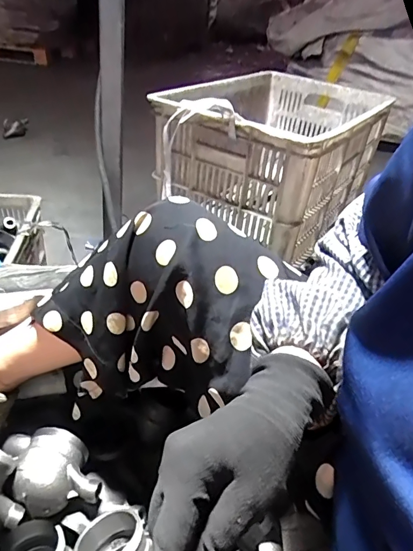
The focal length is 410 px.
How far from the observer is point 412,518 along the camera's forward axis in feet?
0.666

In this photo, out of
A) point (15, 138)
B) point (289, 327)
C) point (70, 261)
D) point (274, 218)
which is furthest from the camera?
point (15, 138)

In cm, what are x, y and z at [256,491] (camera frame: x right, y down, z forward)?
(2.8, 12.0, 23.0)

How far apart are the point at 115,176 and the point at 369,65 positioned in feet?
5.889

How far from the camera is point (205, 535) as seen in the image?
9.12 inches

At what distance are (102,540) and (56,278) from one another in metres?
0.403

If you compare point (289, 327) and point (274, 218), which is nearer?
point (289, 327)

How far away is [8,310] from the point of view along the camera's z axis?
0.554m

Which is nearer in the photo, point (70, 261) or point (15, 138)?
point (70, 261)

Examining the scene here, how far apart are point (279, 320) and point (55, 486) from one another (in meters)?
0.363

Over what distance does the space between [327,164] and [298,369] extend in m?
0.496

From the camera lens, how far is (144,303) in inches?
17.55

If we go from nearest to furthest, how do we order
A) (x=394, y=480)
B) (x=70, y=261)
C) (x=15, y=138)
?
(x=394, y=480)
(x=70, y=261)
(x=15, y=138)

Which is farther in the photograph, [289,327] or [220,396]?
[220,396]

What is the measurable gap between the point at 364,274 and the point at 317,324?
0.064 m

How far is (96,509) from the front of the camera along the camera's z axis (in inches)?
20.45

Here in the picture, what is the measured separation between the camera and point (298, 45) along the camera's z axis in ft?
8.089

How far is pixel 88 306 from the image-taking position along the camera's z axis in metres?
0.480

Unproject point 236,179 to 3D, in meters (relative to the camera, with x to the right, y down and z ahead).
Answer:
(0.051, -0.162, 0.699)

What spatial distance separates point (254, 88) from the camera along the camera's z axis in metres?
0.970

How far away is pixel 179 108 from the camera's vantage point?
2.206ft

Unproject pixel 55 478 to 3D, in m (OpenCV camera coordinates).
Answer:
(-0.181, 0.244, 0.495)

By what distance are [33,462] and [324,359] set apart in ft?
1.305
